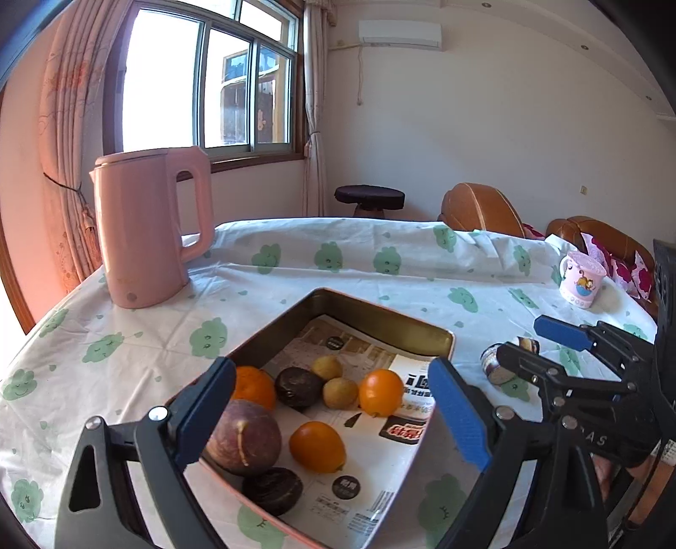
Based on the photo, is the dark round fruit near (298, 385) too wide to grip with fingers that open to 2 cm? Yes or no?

Yes.

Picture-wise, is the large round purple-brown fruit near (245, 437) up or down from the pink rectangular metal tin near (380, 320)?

Down.

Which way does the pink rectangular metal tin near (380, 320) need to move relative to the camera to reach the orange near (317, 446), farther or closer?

Closer.

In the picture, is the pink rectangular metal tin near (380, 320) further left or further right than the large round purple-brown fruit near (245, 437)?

Right.

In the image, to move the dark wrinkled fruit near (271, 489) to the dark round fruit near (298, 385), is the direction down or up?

Up.

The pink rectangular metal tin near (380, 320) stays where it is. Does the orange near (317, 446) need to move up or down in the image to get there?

Up.

